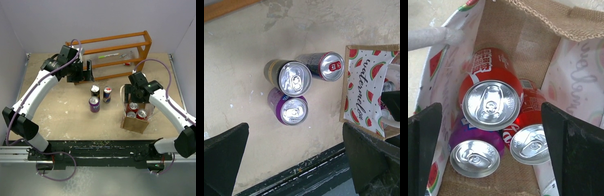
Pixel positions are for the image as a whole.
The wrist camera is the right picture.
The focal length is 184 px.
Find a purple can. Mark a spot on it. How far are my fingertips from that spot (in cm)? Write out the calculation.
Where the fingertips would meet: at (491, 105), depth ≈ 15.0 cm
Purple can: at (476, 158), depth ≈ 19.6 cm
Forward = object depth - fingertip depth = 19.6 - 15.0 = 4.6 cm
Right of the fingertips ≈ -1.6 cm
Down from the fingertips ≈ 6.1 cm
Total distance = sqrt(forward^2 + right^2 + down^2) = sqrt(4.6^2 + (-1.6)^2 + 6.1^2) = 7.8 cm
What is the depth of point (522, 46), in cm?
26.3
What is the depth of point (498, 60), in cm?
19.4
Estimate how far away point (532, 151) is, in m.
0.19
